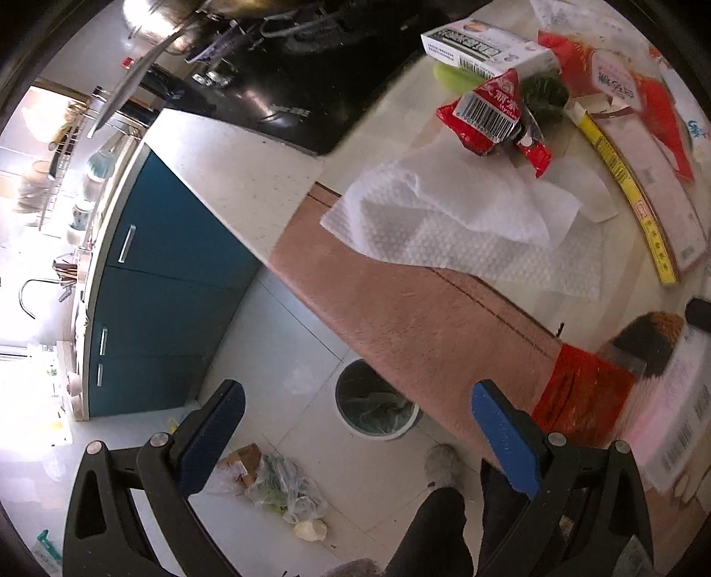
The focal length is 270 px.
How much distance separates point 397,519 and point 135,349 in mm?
1295

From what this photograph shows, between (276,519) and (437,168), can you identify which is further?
(276,519)

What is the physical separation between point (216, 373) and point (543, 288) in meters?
1.577

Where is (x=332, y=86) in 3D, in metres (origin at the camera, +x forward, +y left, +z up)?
(0.182, 0.023, 0.185)

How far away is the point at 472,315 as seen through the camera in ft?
0.424

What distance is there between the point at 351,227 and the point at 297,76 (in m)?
0.201

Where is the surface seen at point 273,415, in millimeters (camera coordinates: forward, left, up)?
(1156, 399, -532)

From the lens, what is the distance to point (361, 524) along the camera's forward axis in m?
0.920

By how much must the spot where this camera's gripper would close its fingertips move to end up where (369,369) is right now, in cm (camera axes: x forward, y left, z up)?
(69.7, -3.4, -17.6)

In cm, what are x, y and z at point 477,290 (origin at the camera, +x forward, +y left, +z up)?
(12.9, -6.0, 0.6)

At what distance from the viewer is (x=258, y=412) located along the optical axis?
3.926 ft

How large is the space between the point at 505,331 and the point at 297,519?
136.5cm

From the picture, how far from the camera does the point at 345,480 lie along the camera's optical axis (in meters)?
0.975

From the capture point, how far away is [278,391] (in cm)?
114.8

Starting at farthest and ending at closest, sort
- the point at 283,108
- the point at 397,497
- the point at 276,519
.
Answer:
the point at 276,519 > the point at 397,497 > the point at 283,108

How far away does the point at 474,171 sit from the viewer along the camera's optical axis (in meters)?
0.126

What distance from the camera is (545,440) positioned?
2.42 inches

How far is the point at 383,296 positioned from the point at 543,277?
87 millimetres

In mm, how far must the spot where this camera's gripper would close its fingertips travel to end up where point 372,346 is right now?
23

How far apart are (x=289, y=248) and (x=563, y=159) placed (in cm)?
18.6

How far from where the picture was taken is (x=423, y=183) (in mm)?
130

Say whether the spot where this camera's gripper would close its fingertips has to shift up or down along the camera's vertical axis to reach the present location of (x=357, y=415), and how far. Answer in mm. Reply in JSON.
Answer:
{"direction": "down", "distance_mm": 305}

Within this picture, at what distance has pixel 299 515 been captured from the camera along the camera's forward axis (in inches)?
37.53

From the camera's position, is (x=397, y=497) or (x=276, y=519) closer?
(x=397, y=497)

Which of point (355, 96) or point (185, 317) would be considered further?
point (185, 317)

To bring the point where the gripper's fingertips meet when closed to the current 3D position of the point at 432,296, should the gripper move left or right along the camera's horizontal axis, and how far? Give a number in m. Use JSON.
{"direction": "right", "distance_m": 0.038}

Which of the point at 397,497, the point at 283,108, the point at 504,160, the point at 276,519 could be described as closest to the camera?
the point at 504,160
